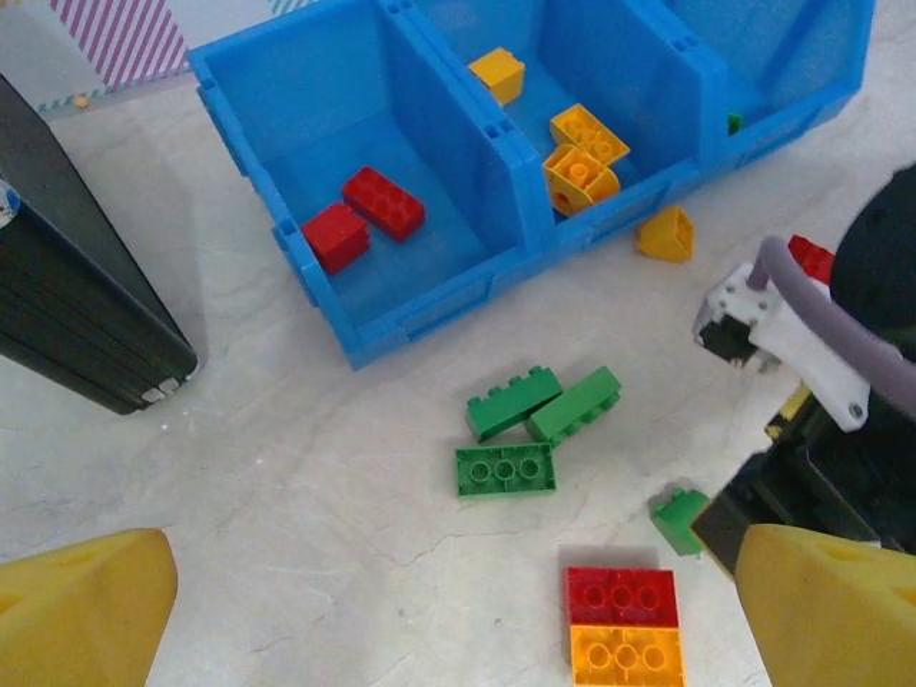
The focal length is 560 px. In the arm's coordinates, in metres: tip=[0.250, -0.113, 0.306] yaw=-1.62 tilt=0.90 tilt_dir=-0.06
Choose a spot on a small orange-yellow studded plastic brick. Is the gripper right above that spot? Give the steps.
Small orange-yellow studded plastic brick: pixel (611, 657)
Spot straight below the gripper: (450, 599)
Offset right in the picture ≈ 0.094 m
Offset up in the picture ≈ -0.033 m
Picture right, in the arm's axes = (cos(yaw), sin(yaw)) = (cos(-1.62), sin(-1.62)) = (-0.049, -0.999)
Picture up, in the arm's axes = (-sin(yaw), cos(yaw)) = (0.999, -0.049)
Move = offset right × picture right + offset up × picture up = 0.094 × (-0.049, -0.999) + (-0.033) × (0.999, -0.049) = (-0.038, -0.092) m
Goal = tip + move = (0.250, -0.113) + (-0.038, -0.092) = (0.212, -0.205) m
Distance to move = √((-0.038)² + (-0.092)²) = 0.100 m
Lined up (within 0.02 m)? 0.100 ≥ 0.02, so no
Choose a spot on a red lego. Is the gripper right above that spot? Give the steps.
Red lego: pixel (369, 193)
Spot straight below the gripper: (450, 599)
Offset right in the picture ≈ -0.062 m
Offset up in the picture ≈ 0.295 m
Picture right, in the arm's axes = (cos(yaw), sin(yaw)) = (cos(-1.62), sin(-1.62)) = (-0.049, -0.999)
Picture up, in the arm's axes = (-sin(yaw), cos(yaw)) = (0.999, -0.049)
Move = offset right × picture right + offset up × picture up = -0.062 × (-0.049, -0.999) + 0.295 × (0.999, -0.049) = (0.298, 0.047) m
Goal = tip + move = (0.250, -0.113) + (0.298, 0.047) = (0.548, -0.066) m
Distance to move = √(0.298² + 0.047²) = 0.302 m
Lined up (within 0.02 m)? 0.302 ≥ 0.02, so no
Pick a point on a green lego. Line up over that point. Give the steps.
Green lego: pixel (593, 397)
Spot straight below the gripper: (450, 599)
Offset right in the picture ≈ 0.096 m
Offset up in the picture ≈ 0.121 m
Picture right, in the arm's axes = (cos(yaw), sin(yaw)) = (cos(-1.62), sin(-1.62)) = (-0.049, -0.999)
Picture up, in the arm's axes = (-sin(yaw), cos(yaw)) = (0.999, -0.049)
Move = offset right × picture right + offset up × picture up = 0.096 × (-0.049, -0.999) + 0.121 × (0.999, -0.049) = (0.116, -0.102) m
Goal = tip + move = (0.250, -0.113) + (0.116, -0.102) = (0.366, -0.215) m
Distance to move = √(0.116² + (-0.102)²) = 0.154 m
Already lined up (within 0.02 m)? 0.154 ≥ 0.02, so no
